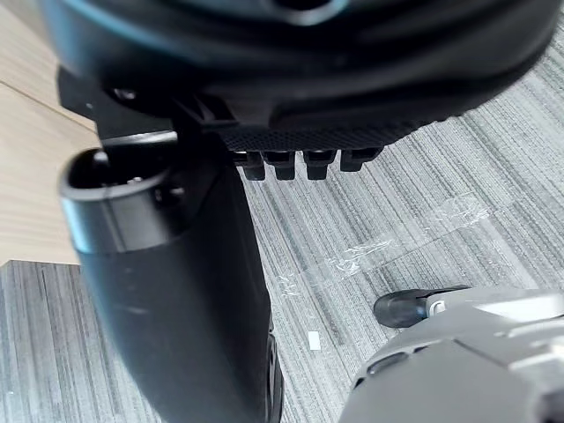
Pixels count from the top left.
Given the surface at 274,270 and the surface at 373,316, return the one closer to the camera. The surface at 373,316 is nearer the lens.
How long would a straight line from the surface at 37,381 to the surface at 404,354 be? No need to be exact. Around 120 centimetres, point to point.
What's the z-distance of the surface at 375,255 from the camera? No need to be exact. 60 centimetres.
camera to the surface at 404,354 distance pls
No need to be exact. 20 centimetres, roughly.
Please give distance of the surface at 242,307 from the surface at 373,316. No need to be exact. That's roughly 59 centimetres.
